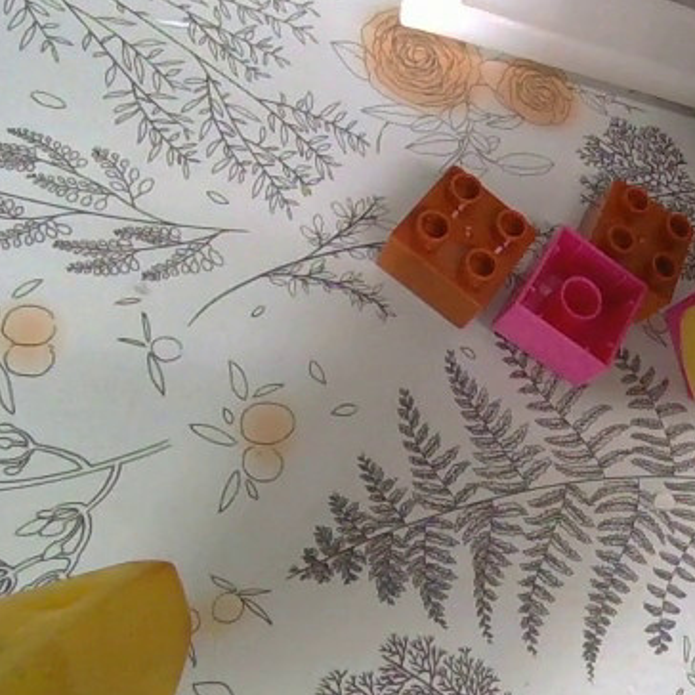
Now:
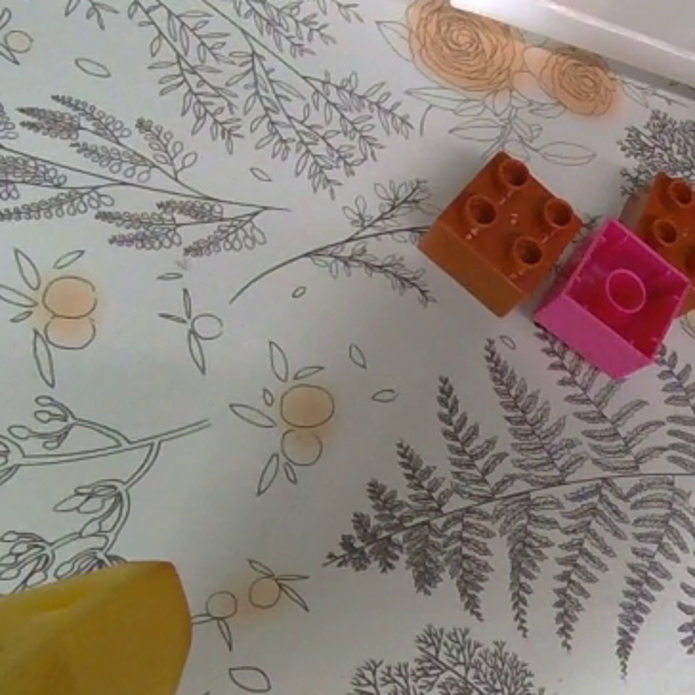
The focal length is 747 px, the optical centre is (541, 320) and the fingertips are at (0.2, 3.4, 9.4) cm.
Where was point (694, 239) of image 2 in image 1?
[650, 244]
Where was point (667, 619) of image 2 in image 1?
[634, 620]
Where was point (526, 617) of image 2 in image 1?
[490, 623]
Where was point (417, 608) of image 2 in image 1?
[380, 617]
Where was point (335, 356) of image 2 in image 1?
[295, 373]
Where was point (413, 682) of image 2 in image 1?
[378, 691]
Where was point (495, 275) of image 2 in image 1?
[451, 288]
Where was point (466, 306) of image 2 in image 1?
[426, 318]
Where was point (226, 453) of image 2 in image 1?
[187, 472]
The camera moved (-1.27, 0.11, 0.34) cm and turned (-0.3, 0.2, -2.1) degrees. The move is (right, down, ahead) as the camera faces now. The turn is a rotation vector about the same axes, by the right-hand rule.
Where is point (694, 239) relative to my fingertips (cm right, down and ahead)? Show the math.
Match in image 1: (650, 244)
Lens distortion: small
Corrected for the turn = (650, 244) rotated by (0.3, -0.2, 2.1) degrees = (650, 244)
Parallax in x = 650 - 694 = -44 px
Pixels from centre = 650 - 541 = 109 px
Depth = (focal length · move right - pixels from centre · move ahead) / parallax = (747 · (-1.27) - 109 · 0.34) / (-44) = (-948.69 - 37.06) / (-44) = -985.75 / (-44) = 22.4 cm
Right of the camera = (x - centre x) · depth / focal length = (694 - 541) · 22.4 / 747 = 4.6 cm
Down from the camera = (y - centre y) · depth / focal length = (239 - 320) · 22.4 / 747 = -2.4 cm
From the fingertips = (right, down, depth) - fingertips = (4.6, -2.4, 22.4) - (0.2, 3.4, 9.4) = (4.4, -5.8, 13.0) cm
Between the fingers? no
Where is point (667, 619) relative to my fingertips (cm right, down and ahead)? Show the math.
Match in image 1: (634, 620)
Lens distortion: small
Corrected for the turn = (634, 620) rotated by (0.3, -0.2, 2.1) degrees = (620, 618)
Parallax in x = 620 - 667 = -47 px
Pixels from centre = 620 - 541 = 79 px
Depth = (focal length · move right - pixels from centre · move ahead) / parallax = (747 · (-1.27) - 79 · 0.34) / (-47) = (-948.69 - 26.86) / (-47) = -975.55 / (-47) = 20.8 cm
Right of the camera = (x - centre x) · depth / focal length = (667 - 541) · 20.8 / 747 = 3.5 cm
Down from the camera = (y - centre y) · depth / focal length = (619 - 320) · 20.8 / 747 = 8.3 cm
From the fingertips = (right, down, depth) - fingertips = (3.5, 8.3, 20.8) - (0.2, 3.4, 9.4) = (3.3, 4.9, 11.4) cm
Between the fingers? no
